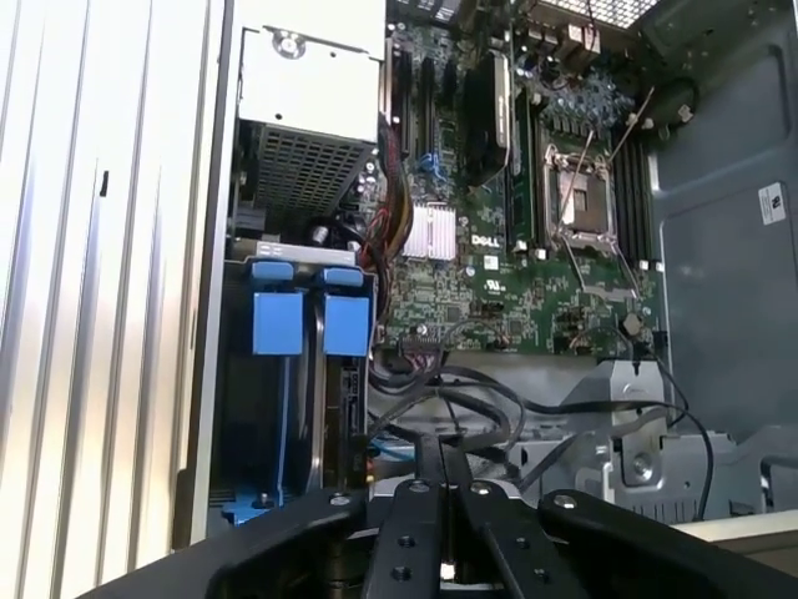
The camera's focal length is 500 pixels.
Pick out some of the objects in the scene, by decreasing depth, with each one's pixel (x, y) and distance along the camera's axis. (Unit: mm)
black RAM slot: [632, 187], 476 mm
black RAM slot: [539, 202], 432 mm
green motherboard: [531, 302], 421 mm
black RAM slot: [427, 84], 410 mm
black RAM slot: [402, 107], 398 mm
black cable: [459, 371], 390 mm
silver heat sink: [433, 235], 385 mm
black cable: [397, 384], 363 mm
black cable: [620, 431], 296 mm

